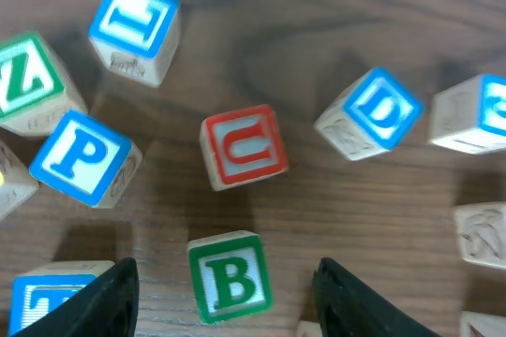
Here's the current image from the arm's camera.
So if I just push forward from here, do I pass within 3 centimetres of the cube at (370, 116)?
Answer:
no
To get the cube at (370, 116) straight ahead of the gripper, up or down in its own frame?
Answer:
up
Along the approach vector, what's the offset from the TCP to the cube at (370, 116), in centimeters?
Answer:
6.4
